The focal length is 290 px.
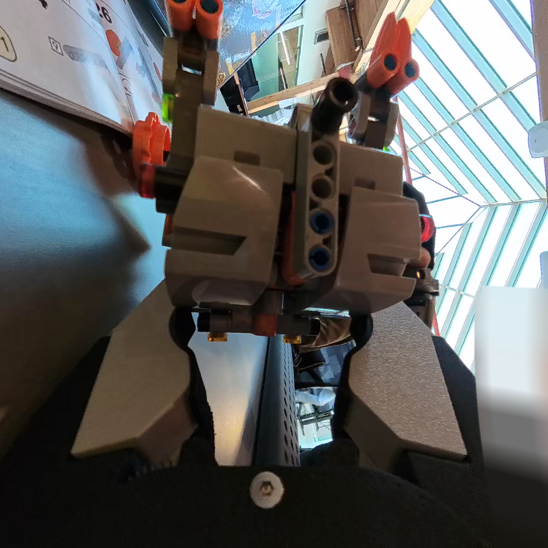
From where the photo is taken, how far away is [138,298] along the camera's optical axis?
0.426 ft

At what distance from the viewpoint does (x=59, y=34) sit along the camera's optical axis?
0.110 metres

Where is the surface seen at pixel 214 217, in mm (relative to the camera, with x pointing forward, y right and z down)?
(70, -15, -13)

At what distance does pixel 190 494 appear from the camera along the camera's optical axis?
0.155 ft

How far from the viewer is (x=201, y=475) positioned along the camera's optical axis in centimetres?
5.0

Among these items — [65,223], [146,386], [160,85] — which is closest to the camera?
[146,386]

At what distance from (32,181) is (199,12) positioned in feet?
0.233

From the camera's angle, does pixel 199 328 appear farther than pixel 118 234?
No

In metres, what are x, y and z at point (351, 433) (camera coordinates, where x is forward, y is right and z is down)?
(0.070, 0.020, 0.041)

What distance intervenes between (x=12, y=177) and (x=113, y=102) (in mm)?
73

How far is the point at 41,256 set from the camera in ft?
0.283

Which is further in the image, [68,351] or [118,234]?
[118,234]

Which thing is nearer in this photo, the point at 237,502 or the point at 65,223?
the point at 237,502

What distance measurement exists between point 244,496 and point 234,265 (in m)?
0.047

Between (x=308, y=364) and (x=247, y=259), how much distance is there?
1882 mm

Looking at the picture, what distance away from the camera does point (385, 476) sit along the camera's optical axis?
0.050 meters

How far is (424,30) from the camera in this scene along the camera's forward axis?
5.141 meters

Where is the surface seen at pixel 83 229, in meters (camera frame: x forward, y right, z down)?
(0.109, -0.072, -0.016)

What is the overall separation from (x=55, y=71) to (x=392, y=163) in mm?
118

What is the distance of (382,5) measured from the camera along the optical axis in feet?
14.800

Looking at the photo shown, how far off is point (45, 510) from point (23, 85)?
4.53 inches

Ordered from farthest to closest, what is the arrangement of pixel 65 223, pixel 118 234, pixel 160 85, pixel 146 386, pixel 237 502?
pixel 160 85
pixel 118 234
pixel 65 223
pixel 146 386
pixel 237 502

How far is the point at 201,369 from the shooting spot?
0.571ft
